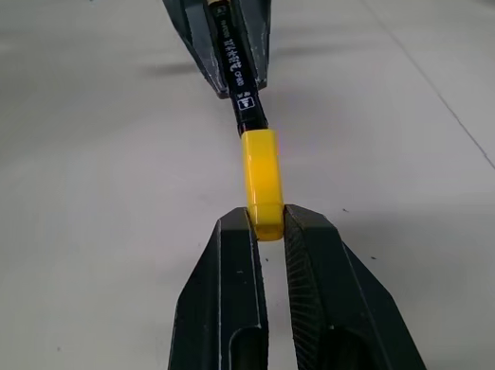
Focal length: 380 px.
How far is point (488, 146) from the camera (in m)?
0.264
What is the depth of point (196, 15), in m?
0.134
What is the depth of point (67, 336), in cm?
16.7
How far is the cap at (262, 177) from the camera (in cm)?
10.6
